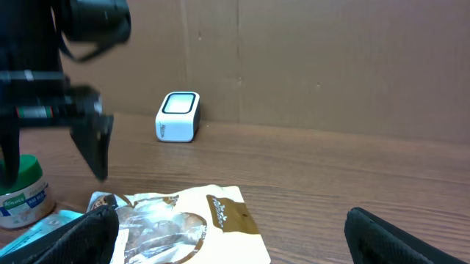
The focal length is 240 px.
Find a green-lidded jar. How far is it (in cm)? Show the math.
Location: (26, 202)
Edge pixels: (27, 155), (27, 224)
Size in the image = 224 - 155 = 69 px
Actual size ≈ 9.8 cm
Depth = focal length · actual size / size in the image = 240 · 9.8 / 69 = 34.1 cm
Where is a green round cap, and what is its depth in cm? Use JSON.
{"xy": [30, 172], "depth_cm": 32.3}
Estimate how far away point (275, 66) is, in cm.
57.3
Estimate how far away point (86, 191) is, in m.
0.402
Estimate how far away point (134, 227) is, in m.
0.293
